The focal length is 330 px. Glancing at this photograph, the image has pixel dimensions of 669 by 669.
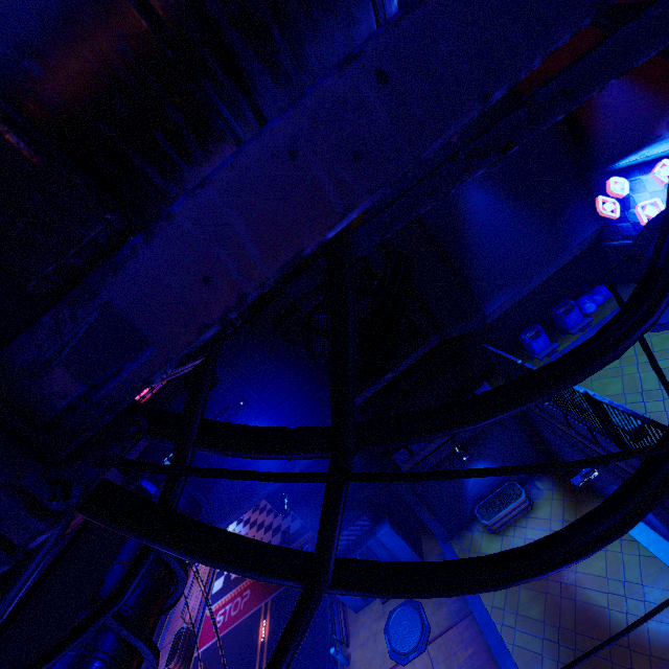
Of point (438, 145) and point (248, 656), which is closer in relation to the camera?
point (438, 145)

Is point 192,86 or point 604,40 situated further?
point 604,40

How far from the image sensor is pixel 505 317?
1553 centimetres

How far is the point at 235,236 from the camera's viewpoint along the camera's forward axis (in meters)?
0.56

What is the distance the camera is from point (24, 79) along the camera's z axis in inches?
28.0

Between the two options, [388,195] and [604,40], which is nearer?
[604,40]

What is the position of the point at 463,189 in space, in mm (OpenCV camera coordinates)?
(4517, -5065, 11703)

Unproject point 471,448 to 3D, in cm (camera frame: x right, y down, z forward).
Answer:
(594, 495, 1446)

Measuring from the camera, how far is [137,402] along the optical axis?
78.5 inches

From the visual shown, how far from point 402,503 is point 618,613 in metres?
8.23

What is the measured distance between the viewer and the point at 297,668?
15539 mm

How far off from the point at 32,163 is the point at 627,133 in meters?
15.0

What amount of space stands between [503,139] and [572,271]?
17489 mm

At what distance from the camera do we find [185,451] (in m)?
1.96

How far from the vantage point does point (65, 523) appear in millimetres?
1824

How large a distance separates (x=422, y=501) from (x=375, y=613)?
5.51 metres

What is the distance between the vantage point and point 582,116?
11.3 m

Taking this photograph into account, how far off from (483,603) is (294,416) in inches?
389

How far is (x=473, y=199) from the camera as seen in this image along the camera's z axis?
11812 mm

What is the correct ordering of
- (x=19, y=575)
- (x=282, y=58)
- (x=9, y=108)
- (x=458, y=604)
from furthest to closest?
(x=458, y=604) > (x=19, y=575) > (x=282, y=58) > (x=9, y=108)

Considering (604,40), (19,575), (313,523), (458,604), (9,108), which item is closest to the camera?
(9,108)

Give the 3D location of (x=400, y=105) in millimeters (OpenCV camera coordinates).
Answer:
(107, -370, 540)

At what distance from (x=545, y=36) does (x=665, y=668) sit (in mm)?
14843
